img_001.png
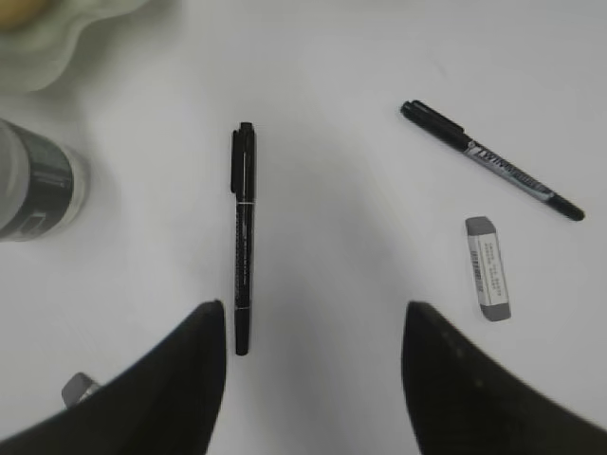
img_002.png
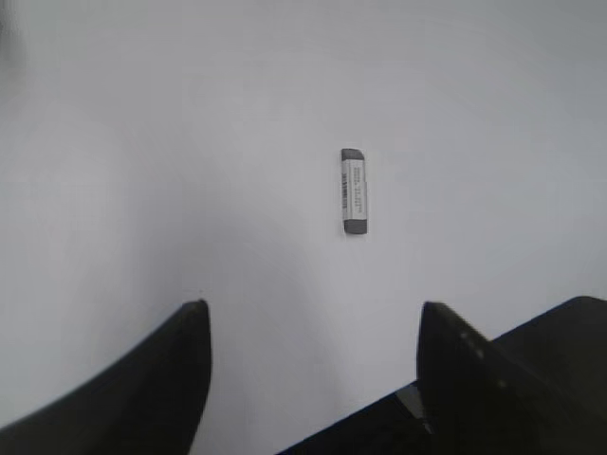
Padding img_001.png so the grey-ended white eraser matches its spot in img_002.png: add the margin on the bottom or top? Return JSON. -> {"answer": "bottom"}
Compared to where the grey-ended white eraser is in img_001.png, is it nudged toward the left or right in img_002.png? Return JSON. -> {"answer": "left"}
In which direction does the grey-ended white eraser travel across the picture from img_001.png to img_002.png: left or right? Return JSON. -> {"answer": "left"}
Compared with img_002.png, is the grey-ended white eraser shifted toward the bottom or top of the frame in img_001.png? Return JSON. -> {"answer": "bottom"}
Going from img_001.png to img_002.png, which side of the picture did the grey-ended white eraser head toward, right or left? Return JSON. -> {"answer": "left"}
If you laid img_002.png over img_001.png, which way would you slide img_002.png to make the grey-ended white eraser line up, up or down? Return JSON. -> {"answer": "down"}
